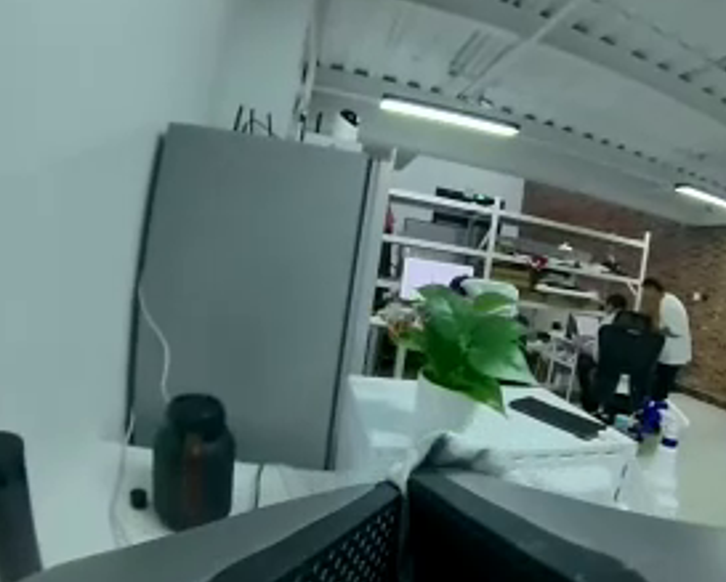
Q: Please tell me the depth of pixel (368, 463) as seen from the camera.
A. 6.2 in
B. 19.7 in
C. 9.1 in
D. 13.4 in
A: B
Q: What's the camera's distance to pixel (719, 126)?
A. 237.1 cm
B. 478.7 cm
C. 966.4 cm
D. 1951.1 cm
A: A
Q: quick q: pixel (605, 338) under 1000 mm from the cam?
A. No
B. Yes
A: A
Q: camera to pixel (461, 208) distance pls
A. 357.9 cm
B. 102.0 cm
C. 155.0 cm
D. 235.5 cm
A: A
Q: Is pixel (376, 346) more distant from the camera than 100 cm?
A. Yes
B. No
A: A
